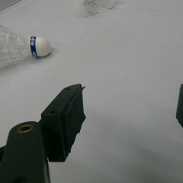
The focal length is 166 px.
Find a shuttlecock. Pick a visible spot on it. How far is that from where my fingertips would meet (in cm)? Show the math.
Where the fingertips would meet: at (130, 104), depth ≈ 11.2 cm
Shuttlecock: at (1, 46), depth ≈ 19.4 cm
Ahead = object depth - fingertip depth = 19.4 - 11.2 = 8.2 cm
Right of the fingertips ≈ -14.5 cm
Down from the fingertips ≈ -6.2 cm
Distance = √(ahead² + right² + down²) = √(8.2² + (-14.5)² + (-6.2)²) = 17.8 cm
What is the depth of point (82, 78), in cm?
18.7
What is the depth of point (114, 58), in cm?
20.6
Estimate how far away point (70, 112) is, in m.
0.078
